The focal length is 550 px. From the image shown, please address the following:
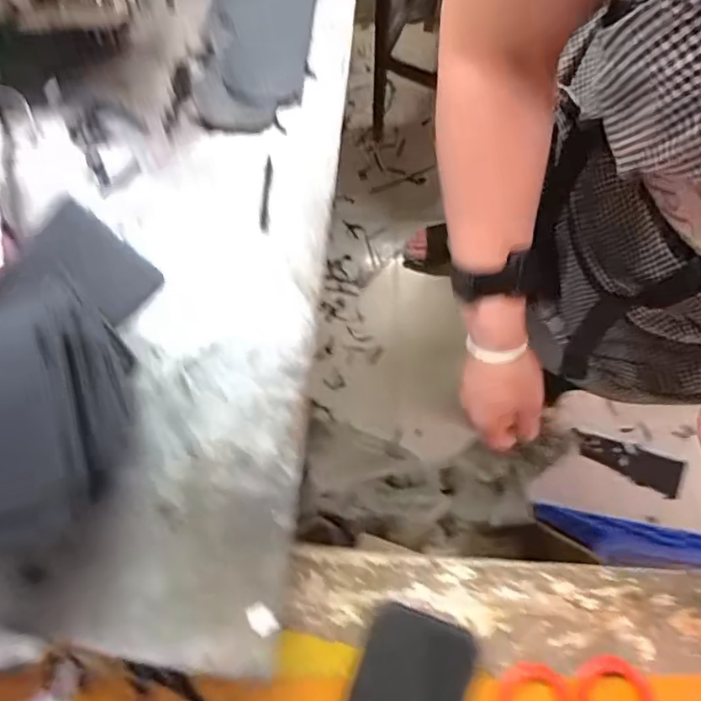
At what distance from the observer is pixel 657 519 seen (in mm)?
1086

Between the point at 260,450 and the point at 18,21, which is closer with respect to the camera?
the point at 260,450

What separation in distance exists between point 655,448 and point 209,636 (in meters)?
1.037

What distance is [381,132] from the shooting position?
1.156m

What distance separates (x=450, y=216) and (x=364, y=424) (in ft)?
2.619

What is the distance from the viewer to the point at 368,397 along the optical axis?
1125 millimetres

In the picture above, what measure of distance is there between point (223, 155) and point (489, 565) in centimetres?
37.0

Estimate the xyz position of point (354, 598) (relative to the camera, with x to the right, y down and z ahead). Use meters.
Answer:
(0.004, 0.176, 0.406)

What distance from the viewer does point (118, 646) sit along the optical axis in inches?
13.05

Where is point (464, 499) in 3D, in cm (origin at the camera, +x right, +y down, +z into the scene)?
(18.5, 23.7, 89.6)

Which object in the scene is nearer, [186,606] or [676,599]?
[186,606]

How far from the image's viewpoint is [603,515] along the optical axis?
107.9cm

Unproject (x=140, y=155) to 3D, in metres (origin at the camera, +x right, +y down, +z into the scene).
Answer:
(-0.148, -0.140, 0.385)

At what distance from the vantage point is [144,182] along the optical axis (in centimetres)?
38.3

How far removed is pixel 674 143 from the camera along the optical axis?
8.54 inches

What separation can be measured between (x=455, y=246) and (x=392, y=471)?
2.144 feet

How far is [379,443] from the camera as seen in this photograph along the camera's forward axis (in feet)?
3.509

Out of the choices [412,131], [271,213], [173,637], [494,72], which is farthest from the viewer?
[412,131]

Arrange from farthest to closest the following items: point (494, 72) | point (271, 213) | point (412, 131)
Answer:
point (412, 131) > point (271, 213) > point (494, 72)

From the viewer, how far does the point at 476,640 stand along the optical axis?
39.4 centimetres

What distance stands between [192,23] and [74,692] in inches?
18.56

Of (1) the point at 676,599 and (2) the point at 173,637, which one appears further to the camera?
(1) the point at 676,599

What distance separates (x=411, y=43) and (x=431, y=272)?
21.13 inches
